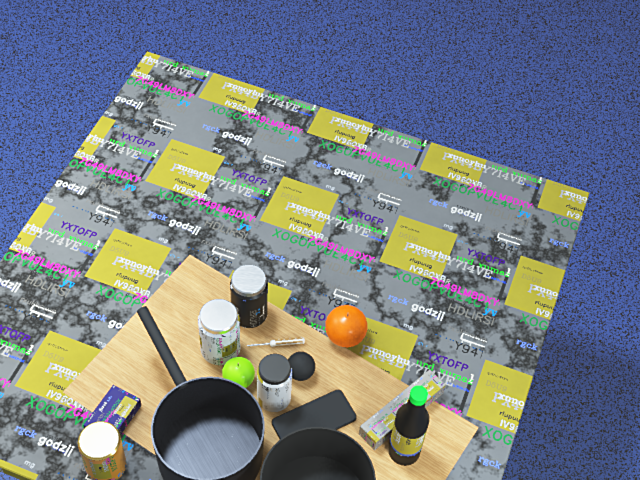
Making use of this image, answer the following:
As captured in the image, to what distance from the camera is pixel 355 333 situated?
6.750ft

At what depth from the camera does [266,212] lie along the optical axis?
229.8cm

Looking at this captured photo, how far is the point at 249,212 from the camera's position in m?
2.30

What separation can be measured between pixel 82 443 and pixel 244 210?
2.179ft

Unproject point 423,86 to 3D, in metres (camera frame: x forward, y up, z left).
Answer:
(3.572, 0.517, -0.348)

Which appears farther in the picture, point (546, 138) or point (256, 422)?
point (546, 138)

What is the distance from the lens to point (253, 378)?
202.7 cm

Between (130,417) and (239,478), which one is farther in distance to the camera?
(130,417)

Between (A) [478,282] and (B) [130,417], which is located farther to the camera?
(A) [478,282]

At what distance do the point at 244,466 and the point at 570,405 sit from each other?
4.394 ft

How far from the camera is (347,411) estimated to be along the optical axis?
2.02 metres

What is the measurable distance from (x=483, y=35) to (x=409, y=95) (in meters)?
0.41

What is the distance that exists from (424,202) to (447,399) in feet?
1.58

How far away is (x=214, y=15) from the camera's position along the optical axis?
3728 millimetres

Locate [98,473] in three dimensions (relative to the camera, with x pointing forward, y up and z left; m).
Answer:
(1.880, -0.414, 0.393)

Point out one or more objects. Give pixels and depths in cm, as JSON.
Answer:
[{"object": "jar", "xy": [219, 331], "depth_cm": 196.9}, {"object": "can", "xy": [102, 451], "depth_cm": 184.0}]

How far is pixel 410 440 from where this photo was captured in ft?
6.17

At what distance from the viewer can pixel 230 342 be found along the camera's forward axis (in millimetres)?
2010
